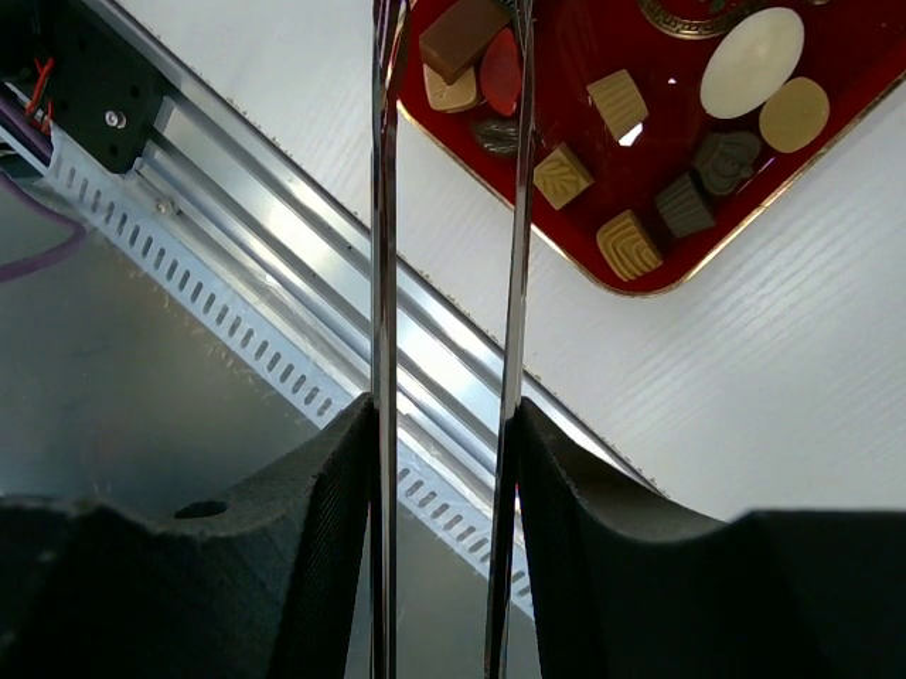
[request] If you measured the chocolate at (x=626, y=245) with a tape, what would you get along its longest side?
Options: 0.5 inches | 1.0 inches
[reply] 1.0 inches
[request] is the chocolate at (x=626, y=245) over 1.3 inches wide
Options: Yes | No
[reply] No
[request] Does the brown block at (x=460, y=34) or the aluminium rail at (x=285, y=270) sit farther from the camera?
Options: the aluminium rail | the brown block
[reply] the aluminium rail
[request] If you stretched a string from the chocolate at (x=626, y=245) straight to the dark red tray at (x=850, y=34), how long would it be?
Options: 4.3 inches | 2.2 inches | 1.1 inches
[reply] 4.3 inches
